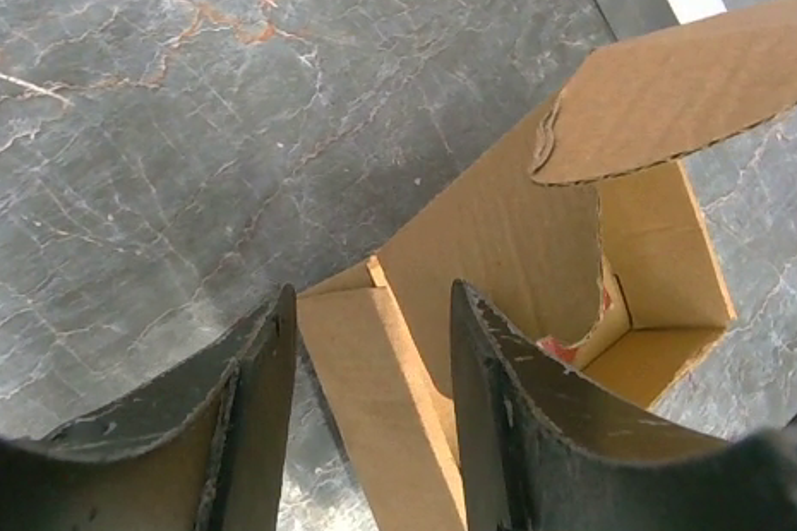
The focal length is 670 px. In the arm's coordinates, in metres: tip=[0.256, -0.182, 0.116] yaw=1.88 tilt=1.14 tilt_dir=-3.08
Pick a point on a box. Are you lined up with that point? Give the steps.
Box: pixel (573, 223)
Spot straight below the gripper: (235, 327)
Gap right in the picture ≈ 0.027 m
Gap up in the picture ≈ 0.013 m
Picture right, in the arm's axes = (cos(yaw), sin(yaw)) = (cos(1.88), sin(1.88)) = (-0.304, 0.953)
Picture up, in the arm's axes = (-sin(yaw), cos(yaw)) = (-0.953, -0.304)
Move = gap right × picture right + gap up × picture up = 0.027 × (-0.304, 0.953) + 0.013 × (-0.953, -0.304) = (-0.021, 0.022) m
Goal = tip + move = (0.256, -0.182) + (-0.021, 0.022) = (0.235, -0.160) m
Length of the move = √((-0.021)² + 0.022²) = 0.030 m
Lined up (within 0.02 m)? 0.030 ≥ 0.02, so no
